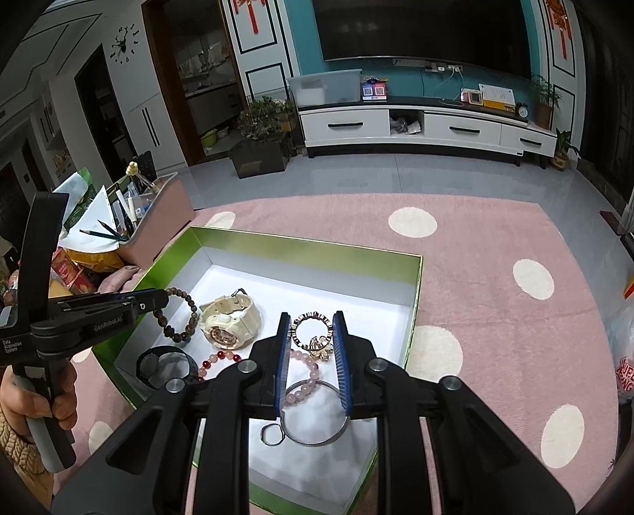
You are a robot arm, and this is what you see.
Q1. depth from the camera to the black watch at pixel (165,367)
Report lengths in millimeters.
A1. ~218 mm.

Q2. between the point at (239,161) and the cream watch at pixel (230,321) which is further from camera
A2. The point at (239,161).

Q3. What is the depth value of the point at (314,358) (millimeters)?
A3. ~206 mm.

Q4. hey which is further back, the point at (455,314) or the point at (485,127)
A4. The point at (485,127).

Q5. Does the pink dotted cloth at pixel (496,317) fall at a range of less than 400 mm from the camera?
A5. Yes.

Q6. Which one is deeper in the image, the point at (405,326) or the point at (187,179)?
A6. The point at (187,179).

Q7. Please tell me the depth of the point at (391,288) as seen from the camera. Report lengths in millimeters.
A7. ~221 mm.

